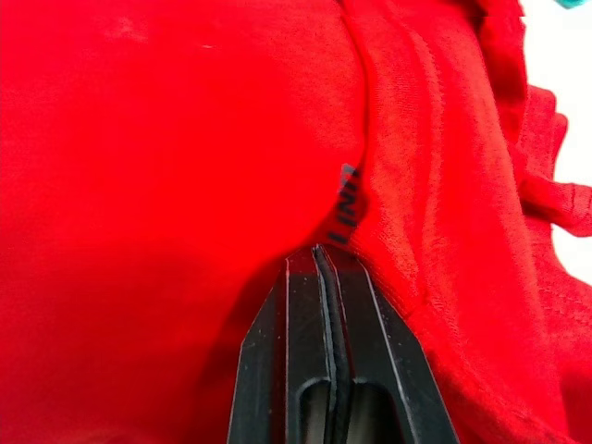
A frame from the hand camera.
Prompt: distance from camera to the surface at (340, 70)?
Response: approx. 12.1 cm

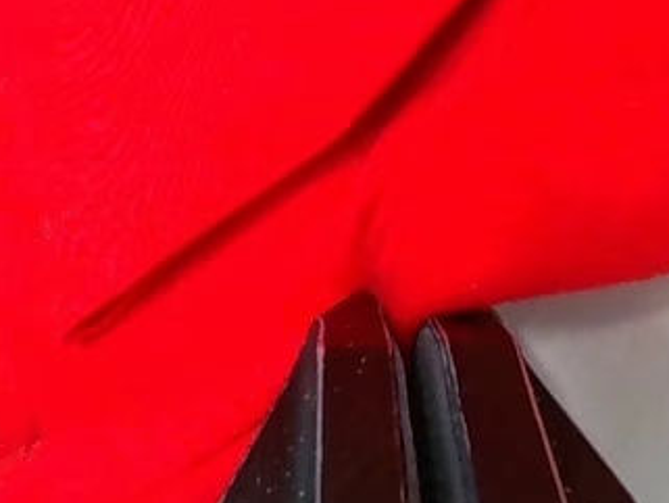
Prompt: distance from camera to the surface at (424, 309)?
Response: approx. 8.6 cm

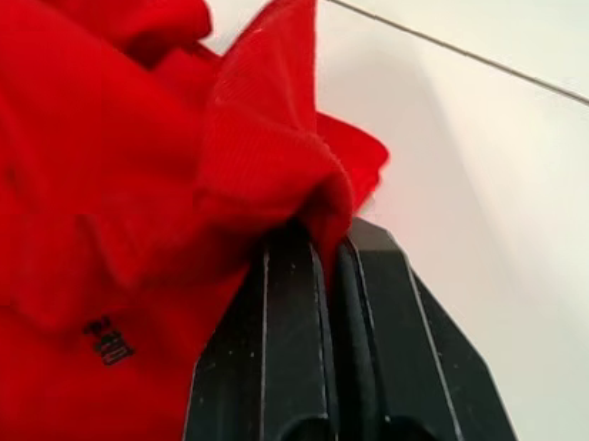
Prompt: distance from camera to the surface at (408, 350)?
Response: approx. 6.5 cm

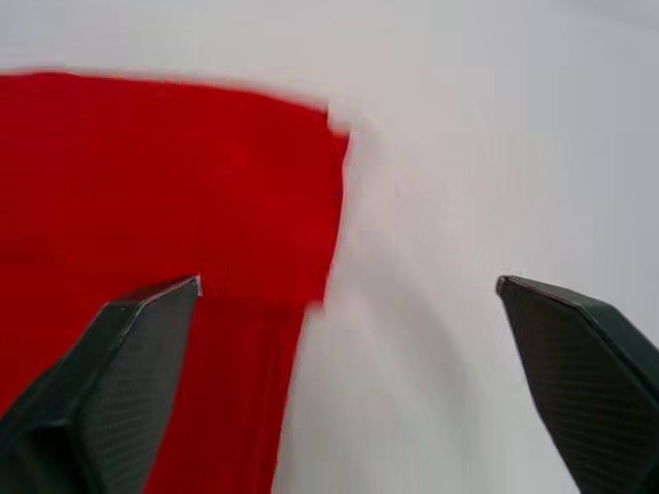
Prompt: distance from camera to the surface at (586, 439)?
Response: approx. 6.9 cm

